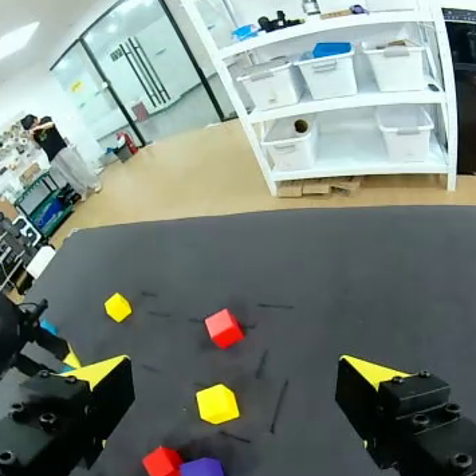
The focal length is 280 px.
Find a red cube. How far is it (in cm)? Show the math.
Location: (223, 325)
Edge pixels: (216, 313), (231, 344)
Apparent span = sqrt((231 - 216)^2 + (344 - 313)^2) = 34 px
True span: about 4.1 cm
Depth = focal length * true span / apparent span = 280 * 4.1 / 34 = 33.8 cm
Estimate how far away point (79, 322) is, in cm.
47.9
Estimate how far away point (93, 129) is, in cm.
416.6
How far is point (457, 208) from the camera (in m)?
0.319
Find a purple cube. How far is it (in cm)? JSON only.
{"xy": [204, 472], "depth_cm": 20.3}
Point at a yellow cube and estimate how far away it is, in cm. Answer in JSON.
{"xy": [216, 401], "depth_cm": 25.1}
